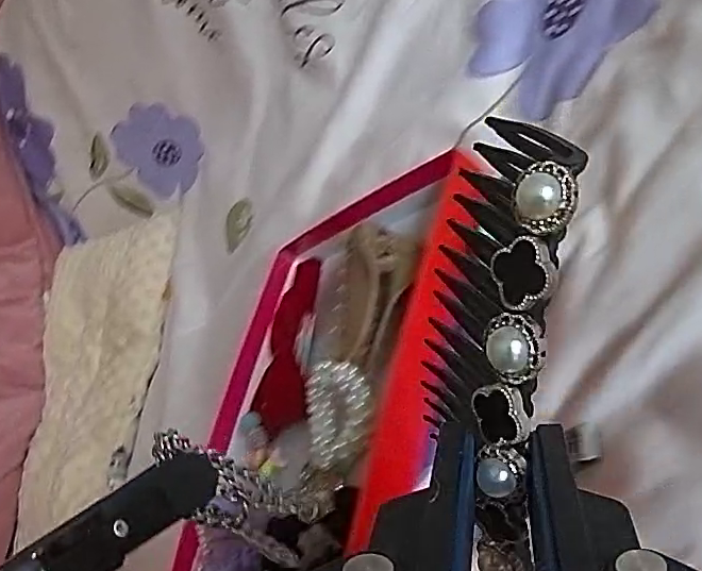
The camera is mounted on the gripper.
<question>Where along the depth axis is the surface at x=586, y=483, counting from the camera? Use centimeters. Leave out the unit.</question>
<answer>21.4</answer>
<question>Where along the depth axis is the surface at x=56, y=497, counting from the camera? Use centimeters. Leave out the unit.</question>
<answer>63.3</answer>
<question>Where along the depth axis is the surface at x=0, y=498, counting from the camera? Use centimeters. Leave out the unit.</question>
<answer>72.1</answer>
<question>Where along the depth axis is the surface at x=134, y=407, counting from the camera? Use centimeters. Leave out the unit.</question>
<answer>70.0</answer>
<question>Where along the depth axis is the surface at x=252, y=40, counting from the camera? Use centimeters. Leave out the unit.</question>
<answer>61.6</answer>
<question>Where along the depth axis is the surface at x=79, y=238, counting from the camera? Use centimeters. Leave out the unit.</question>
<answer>93.9</answer>
